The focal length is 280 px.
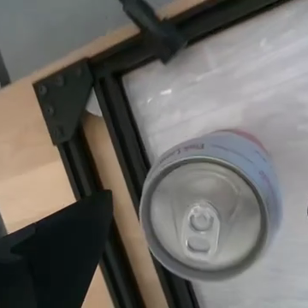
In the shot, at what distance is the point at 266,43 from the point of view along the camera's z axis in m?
0.202

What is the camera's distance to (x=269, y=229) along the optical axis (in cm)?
10.8

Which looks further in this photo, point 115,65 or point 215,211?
point 115,65

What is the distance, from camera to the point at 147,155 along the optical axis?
0.246 metres

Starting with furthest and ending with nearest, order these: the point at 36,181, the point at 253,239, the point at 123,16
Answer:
the point at 36,181 > the point at 123,16 > the point at 253,239

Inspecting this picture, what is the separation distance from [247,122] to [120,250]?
16.3cm

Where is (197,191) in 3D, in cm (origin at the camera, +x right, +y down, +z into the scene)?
(1.8, 1.5, 11.4)

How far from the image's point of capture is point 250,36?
206 millimetres

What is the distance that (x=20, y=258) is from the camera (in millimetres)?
61

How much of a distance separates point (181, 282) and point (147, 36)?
8.11 inches

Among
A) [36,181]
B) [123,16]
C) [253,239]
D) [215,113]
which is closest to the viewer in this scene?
[253,239]

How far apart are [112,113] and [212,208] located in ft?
0.497

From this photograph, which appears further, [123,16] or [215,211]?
[123,16]

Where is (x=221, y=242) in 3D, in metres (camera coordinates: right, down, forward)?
(0.028, 0.036, 0.112)

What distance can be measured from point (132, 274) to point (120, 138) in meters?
0.131

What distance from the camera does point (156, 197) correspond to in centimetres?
12.0

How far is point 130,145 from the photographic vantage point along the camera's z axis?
0.236 m

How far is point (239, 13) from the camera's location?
19.4 centimetres

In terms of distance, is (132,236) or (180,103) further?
(132,236)

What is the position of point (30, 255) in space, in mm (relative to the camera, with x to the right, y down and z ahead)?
(-27, 23, 64)

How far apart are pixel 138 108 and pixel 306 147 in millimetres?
141

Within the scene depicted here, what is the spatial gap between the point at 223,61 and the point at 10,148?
0.750 feet

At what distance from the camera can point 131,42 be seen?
22.2cm
